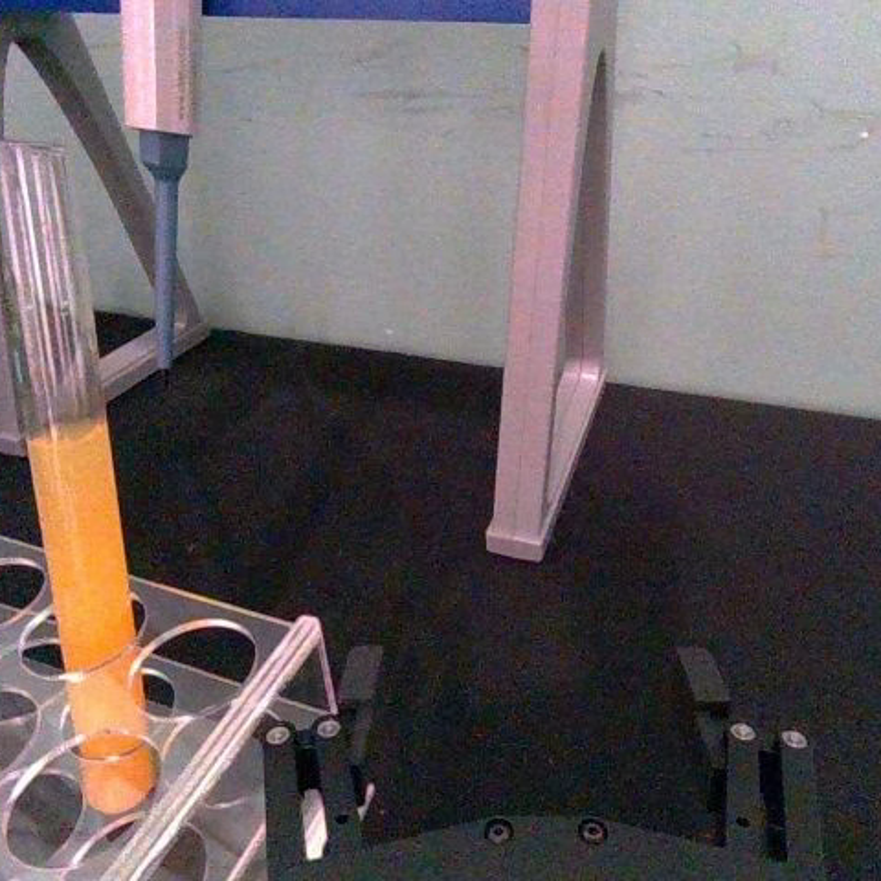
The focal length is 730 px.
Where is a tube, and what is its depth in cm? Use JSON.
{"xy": [76, 533], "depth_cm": 18.2}
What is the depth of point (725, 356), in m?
0.431
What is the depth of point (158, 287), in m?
0.308
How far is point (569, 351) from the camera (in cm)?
42.0
